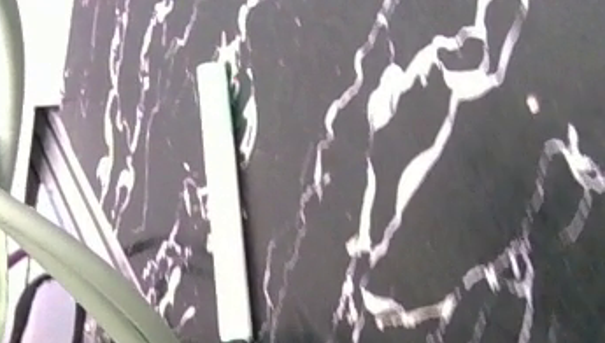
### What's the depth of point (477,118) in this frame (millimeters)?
Close to 209 millimetres.

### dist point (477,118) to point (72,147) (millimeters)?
400 millimetres or so.

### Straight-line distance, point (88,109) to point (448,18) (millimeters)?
About 345 millimetres apart.

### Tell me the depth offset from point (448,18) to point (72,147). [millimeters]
That's about 327 millimetres.

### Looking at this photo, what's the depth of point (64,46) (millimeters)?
Its depth is about 569 millimetres.

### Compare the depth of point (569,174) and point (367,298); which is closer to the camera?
Should be point (569,174).

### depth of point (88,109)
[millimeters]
512 millimetres or so.

